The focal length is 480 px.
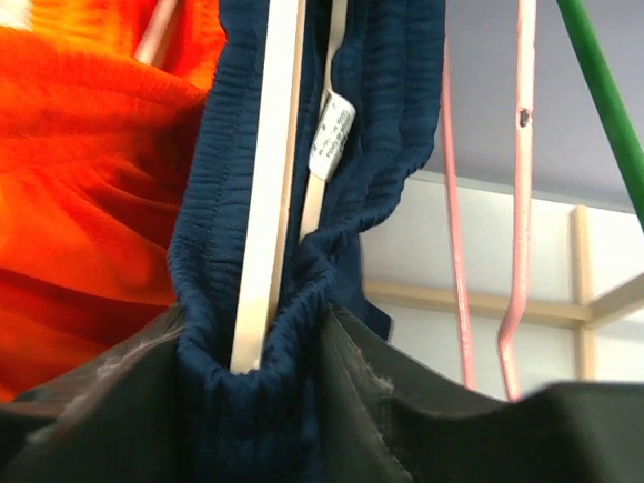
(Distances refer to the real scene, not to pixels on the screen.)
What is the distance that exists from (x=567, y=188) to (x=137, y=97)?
1.845 ft

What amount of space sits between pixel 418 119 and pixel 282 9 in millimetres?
64

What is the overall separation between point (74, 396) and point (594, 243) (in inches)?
24.87

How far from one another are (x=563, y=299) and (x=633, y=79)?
0.235 metres

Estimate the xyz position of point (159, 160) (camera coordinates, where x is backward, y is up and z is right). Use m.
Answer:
(-0.220, 0.039, -0.077)

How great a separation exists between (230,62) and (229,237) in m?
0.062

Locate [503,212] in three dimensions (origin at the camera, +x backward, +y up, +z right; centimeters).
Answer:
(-61.2, 3.5, 21.8)

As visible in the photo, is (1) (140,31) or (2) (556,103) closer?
(1) (140,31)

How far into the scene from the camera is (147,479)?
71 mm

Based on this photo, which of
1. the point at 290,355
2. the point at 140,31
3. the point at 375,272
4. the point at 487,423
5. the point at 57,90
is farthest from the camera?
the point at 375,272

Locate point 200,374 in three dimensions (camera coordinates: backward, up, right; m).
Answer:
(-0.095, -0.027, -0.025)

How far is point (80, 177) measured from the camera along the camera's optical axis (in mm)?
169

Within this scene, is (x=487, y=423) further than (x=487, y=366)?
No

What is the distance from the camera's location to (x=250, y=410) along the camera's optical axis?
9.8 centimetres

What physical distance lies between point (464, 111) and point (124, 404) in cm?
52.7

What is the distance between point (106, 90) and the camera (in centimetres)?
17.3

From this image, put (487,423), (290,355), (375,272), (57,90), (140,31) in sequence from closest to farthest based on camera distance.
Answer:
1. (487,423)
2. (290,355)
3. (57,90)
4. (140,31)
5. (375,272)

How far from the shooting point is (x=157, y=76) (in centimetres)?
19.3

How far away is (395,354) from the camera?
9.4 centimetres

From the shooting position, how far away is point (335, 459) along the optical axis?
0.317 ft

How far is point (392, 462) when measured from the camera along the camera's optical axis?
58 millimetres

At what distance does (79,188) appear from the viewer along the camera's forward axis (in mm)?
168

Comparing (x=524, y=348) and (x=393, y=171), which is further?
(x=524, y=348)
